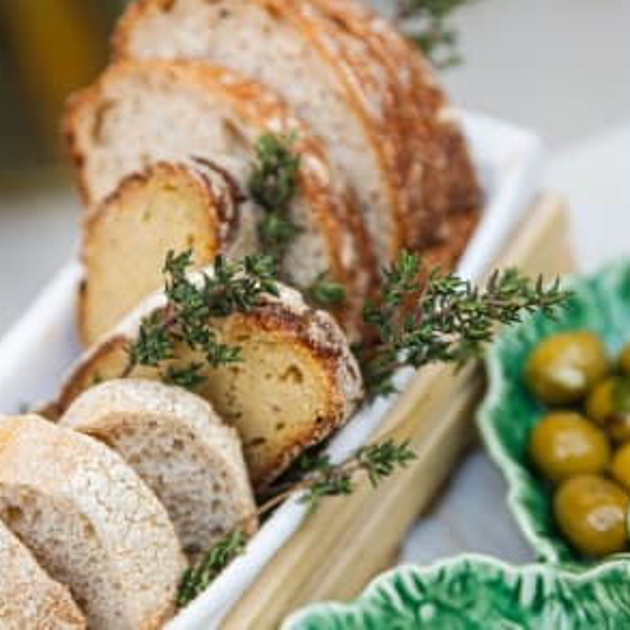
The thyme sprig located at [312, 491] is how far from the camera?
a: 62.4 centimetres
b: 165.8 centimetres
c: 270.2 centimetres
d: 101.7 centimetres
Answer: a
